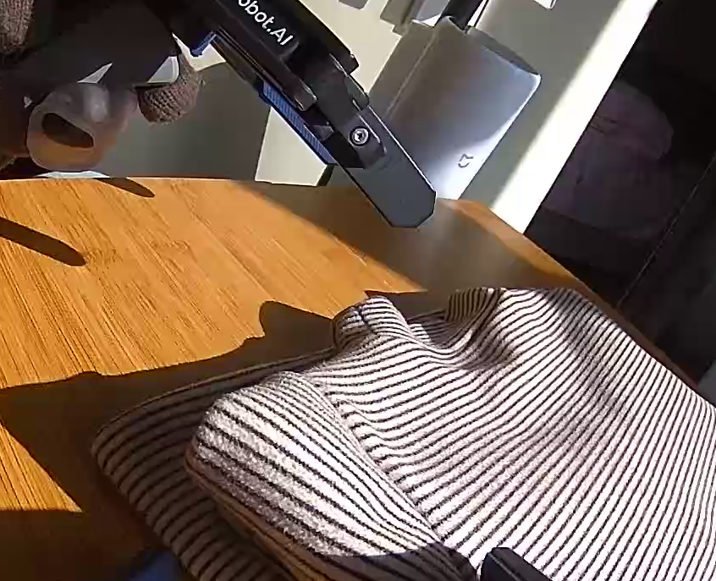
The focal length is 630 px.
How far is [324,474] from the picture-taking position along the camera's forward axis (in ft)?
0.51

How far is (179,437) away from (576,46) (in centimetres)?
86.9

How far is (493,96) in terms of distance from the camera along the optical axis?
0.52 meters

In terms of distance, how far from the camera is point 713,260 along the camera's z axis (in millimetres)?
1559

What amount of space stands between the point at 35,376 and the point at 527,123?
0.84 meters

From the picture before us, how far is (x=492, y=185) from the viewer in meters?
0.95

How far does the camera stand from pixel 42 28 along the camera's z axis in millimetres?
172

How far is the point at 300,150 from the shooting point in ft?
2.52

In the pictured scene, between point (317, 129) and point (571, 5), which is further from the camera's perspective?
point (571, 5)

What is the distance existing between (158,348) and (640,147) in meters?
2.12

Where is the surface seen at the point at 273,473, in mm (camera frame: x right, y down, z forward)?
(-21, 45, 150)

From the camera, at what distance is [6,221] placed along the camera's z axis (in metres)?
0.27

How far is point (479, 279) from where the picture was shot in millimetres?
442

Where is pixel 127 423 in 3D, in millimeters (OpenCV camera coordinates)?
(-72, 40, 184)

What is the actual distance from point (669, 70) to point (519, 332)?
192.2 centimetres

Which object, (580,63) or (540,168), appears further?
(540,168)

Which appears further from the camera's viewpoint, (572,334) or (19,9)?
(572,334)

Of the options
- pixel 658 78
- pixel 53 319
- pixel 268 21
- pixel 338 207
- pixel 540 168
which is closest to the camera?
pixel 268 21

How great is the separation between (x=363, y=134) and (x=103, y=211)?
7.37 inches

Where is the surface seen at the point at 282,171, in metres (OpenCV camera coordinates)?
(-0.092, -0.150, 0.773)

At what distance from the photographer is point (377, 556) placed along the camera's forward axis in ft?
0.47

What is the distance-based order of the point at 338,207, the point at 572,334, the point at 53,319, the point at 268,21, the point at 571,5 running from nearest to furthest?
the point at 268,21, the point at 53,319, the point at 572,334, the point at 338,207, the point at 571,5

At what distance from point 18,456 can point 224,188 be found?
0.827ft
